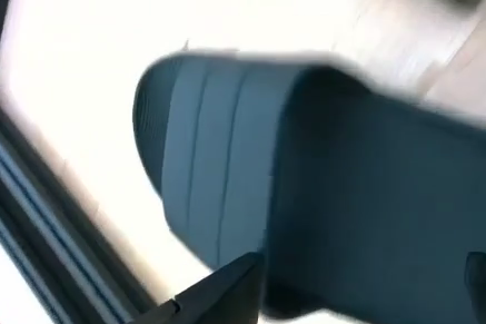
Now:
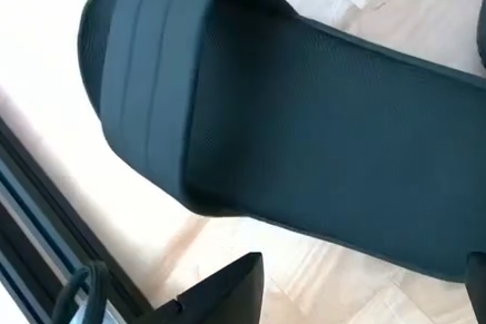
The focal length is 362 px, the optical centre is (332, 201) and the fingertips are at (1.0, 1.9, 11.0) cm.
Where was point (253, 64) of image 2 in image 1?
[325, 145]
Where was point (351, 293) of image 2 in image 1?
out of view
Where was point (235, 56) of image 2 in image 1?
[304, 139]
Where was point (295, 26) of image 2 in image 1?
[372, 106]
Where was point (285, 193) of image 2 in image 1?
[363, 284]
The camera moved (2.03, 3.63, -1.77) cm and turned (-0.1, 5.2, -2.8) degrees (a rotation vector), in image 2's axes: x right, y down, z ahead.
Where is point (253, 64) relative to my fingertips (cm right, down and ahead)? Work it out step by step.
In image 1: (325, 145)
Lens distortion: small
Corrected for the turn = (325, 145) rotated by (0.1, -5.2, 2.8) degrees = (295, 143)
Disparity in y = 143 − 64 = 79 px
Pixels from centre = 143 − 201 = -58 px
Depth = (focal length × move down − pixels from centre × move ahead) ÷ disparity = (362 × 3.63 − (-58) × (-1.77)) ÷ 79 = (1314.06 − 102.66) ÷ 79 = 1211.4 ÷ 79 = 15.3 cm
Right of the camera = (x − centre x) × depth ÷ focal length = (253 − 332) × 15.3 ÷ 362 = -3.3 cm
Down from the camera = (y − centre y) × depth ÷ focal length = (64 − 201) × 15.3 ÷ 362 = -5.8 cm
Offset = (right, down, depth) − fingertips = (-3.3, -5.8, 15.3) − (1.0, 1.9, 11.0) = (-4.3, -7.7, 4.3) cm
Would the fingertips close on that exact spot? no
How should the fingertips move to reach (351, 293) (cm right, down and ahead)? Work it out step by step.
In image 1: out of view, so can't triangulate
Depth by eye ≈ 17.6 cm
Right of the camera = (x − centre x) × depth ÷ focal length = (351 − 332) × 17.6 ÷ 362 = 0.9 cm
Down from the camera = (y − centre y) × depth ÷ focal length = (293 − 201) × 17.6 ÷ 362 = 4.5 cm
Offset = (right, down, depth) − fingertips = (0.9, 4.5, 17.6) − (1.0, 1.9, 11.0) = (-0.1, 2.6, 6.6) cm
Would the fingertips close on that exact spot? no
